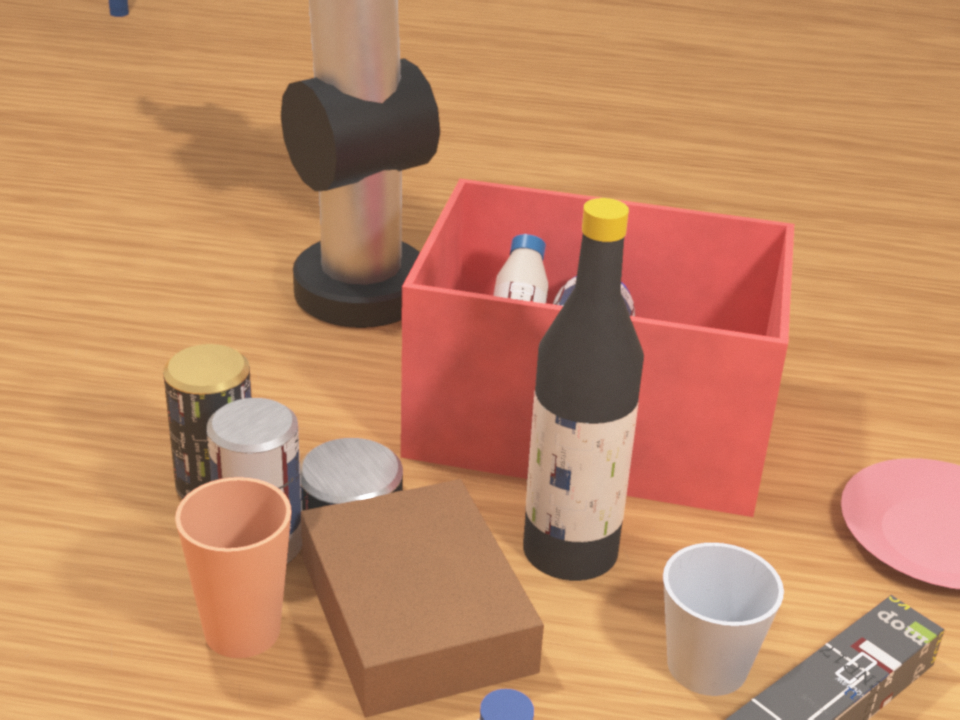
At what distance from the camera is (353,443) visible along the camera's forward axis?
1117mm

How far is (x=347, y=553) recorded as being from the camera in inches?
38.76

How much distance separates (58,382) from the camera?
1.231 meters

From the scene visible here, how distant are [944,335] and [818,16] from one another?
0.944 meters

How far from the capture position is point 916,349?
1.339 m

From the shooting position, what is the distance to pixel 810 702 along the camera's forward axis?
2.950ft

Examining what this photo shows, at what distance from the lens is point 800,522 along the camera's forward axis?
1.111m

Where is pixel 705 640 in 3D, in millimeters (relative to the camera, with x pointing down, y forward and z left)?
(189, 911, -152)

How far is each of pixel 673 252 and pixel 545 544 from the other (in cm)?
32.5

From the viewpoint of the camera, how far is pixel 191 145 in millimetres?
1658

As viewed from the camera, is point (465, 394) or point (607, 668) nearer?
point (607, 668)

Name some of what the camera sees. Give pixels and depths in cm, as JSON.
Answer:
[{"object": "cup", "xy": [241, 574], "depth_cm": 90.6}, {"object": "box", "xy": [419, 596], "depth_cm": 95.1}]

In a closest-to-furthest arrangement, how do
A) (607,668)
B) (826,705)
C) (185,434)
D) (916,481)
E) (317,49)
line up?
(826,705) < (607,668) < (185,434) < (916,481) < (317,49)

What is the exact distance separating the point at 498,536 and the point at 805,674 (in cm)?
27.2

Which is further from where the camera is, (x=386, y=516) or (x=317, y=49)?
(x=317, y=49)

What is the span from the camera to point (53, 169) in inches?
62.52

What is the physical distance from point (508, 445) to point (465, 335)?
0.359 feet

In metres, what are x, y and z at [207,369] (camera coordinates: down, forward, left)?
(0.007, 1.044, 0.210)
